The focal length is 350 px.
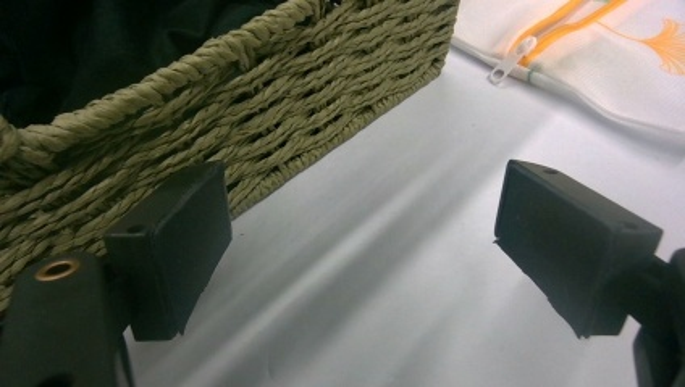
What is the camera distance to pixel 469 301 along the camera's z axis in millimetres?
119

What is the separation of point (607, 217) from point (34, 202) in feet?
0.410

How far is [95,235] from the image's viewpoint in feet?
0.321

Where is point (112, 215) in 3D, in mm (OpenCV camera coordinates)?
(-64, 6, 98)

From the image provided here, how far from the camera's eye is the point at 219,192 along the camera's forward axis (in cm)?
9.0

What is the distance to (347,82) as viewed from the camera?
5.42 inches

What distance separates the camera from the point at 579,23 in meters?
0.206

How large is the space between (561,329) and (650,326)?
5.5 centimetres

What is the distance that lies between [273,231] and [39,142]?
0.258 feet

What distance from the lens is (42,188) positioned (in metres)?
0.080

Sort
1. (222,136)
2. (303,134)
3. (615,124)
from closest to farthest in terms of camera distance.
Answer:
(222,136), (303,134), (615,124)

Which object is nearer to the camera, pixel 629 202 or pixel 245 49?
pixel 245 49

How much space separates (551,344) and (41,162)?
14.6 cm

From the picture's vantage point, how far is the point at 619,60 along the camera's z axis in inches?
7.36

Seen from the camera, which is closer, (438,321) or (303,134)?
(438,321)

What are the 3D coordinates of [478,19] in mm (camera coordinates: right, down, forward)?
(84, -105, 211)

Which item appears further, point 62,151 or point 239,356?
point 239,356

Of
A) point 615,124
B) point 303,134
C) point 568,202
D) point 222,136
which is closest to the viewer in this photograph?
point 568,202

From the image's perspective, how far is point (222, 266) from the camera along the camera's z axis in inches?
5.05

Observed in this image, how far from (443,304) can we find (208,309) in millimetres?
80

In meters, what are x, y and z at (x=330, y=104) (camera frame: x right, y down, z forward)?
(-0.004, -0.035, 0.139)

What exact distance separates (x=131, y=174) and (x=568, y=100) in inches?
7.64

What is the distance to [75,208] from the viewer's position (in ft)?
0.291
